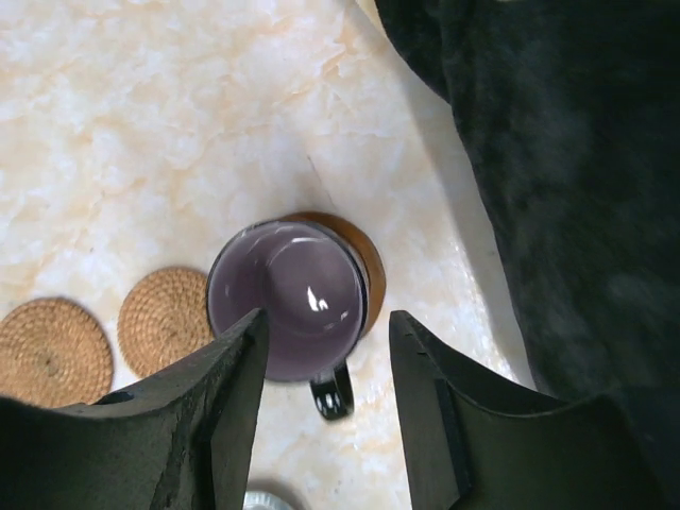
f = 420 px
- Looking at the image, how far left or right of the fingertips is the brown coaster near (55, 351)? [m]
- Left 0.228 meters
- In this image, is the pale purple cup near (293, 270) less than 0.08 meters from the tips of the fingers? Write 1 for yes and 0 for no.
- 0
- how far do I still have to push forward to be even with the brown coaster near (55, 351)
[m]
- 0.078 meters
